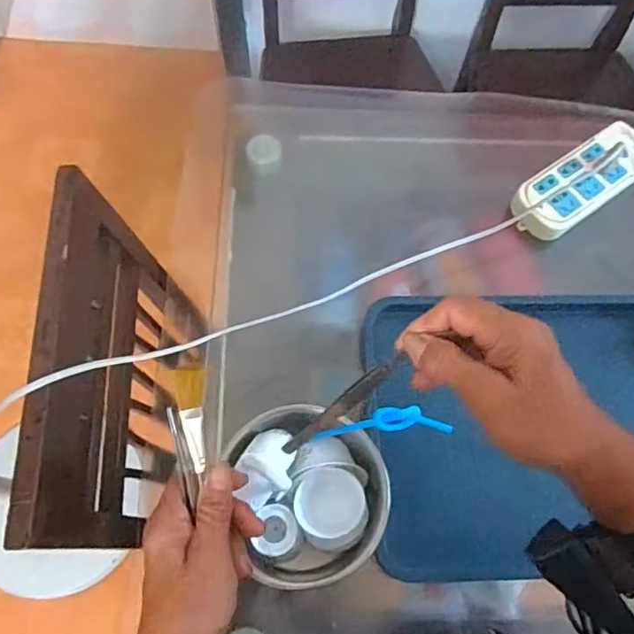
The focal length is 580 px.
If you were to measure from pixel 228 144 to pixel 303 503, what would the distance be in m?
0.471

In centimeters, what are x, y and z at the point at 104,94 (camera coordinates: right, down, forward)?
(-66.4, -69.7, 183.8)

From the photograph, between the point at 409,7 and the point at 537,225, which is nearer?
the point at 537,225

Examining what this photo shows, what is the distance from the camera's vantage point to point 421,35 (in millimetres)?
1463

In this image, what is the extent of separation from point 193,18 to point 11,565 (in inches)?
69.70

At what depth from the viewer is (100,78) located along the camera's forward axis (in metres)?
1.848

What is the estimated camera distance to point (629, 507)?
319 millimetres

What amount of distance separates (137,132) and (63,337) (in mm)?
1374

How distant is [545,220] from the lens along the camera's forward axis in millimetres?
695

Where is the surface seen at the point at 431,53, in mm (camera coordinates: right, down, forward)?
(290, -666, 1478)

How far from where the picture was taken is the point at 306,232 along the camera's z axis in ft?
2.546

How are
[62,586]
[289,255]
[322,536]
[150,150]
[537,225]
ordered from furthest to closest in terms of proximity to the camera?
[150,150] → [62,586] → [289,255] → [537,225] → [322,536]

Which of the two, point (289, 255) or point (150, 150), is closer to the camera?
point (289, 255)

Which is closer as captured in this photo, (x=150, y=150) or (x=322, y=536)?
(x=322, y=536)

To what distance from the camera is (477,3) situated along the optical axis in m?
1.331

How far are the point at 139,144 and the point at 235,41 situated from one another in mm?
429

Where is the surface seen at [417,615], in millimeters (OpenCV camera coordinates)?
(124, 369, 718)

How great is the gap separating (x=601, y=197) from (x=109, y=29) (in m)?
1.833

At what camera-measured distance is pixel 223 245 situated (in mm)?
734

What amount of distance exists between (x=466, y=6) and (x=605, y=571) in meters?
1.351

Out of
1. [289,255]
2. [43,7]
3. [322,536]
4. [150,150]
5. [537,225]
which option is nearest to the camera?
[322,536]

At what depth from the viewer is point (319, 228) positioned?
0.777 m

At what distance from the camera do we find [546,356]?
336mm
